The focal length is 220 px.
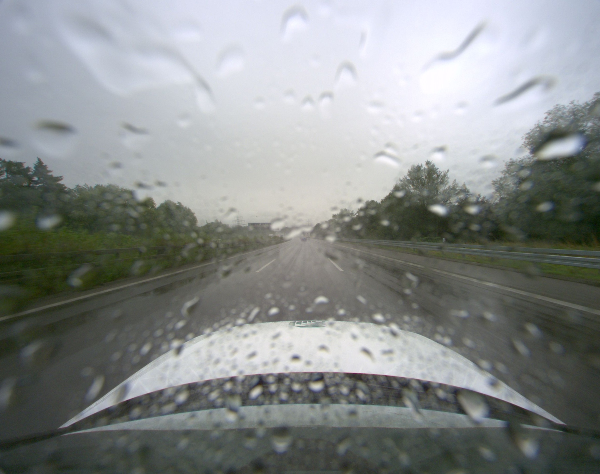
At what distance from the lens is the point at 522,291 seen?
5799 mm

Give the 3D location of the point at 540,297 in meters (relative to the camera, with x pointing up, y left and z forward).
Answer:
(-1.43, -5.52, 5.24)

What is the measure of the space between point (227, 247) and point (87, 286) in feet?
50.9

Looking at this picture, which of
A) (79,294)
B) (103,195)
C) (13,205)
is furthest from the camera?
(103,195)

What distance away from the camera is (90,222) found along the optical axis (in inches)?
1754

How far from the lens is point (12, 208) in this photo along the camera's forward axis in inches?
1394

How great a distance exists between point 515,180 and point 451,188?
626 inches

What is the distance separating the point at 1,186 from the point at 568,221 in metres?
69.5

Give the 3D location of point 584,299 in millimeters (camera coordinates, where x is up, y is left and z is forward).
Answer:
(-1424, -6357, 5098)

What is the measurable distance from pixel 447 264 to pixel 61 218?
63.4m

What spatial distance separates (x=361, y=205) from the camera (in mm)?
77990

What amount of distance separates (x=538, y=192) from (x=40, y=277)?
27172 millimetres

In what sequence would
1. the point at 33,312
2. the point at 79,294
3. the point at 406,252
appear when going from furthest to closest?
1. the point at 406,252
2. the point at 79,294
3. the point at 33,312

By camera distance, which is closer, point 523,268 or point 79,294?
point 79,294

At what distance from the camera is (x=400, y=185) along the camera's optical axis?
38.1m

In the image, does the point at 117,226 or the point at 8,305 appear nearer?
the point at 8,305

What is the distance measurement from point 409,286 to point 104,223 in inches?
2449

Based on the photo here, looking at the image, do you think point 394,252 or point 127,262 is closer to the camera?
point 127,262

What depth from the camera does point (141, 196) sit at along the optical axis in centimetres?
5048

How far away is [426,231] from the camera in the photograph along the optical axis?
118 feet

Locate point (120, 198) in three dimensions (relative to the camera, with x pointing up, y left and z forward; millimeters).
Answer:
(7831, 38671, 47291)

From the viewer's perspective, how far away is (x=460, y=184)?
112 ft

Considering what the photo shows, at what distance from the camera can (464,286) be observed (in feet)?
21.4
